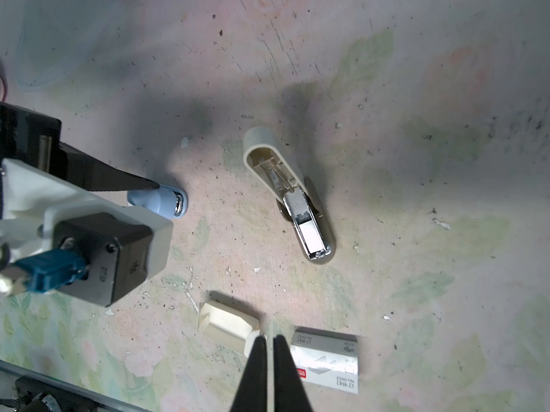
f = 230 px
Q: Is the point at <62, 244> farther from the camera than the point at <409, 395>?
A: Nope.
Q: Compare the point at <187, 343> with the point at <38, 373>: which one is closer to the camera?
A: The point at <187, 343>.
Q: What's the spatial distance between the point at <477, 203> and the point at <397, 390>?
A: 0.149m.
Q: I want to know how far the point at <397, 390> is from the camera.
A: 0.187m.
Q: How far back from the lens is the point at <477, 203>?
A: 0.161m.
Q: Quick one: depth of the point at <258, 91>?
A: 0.203m.
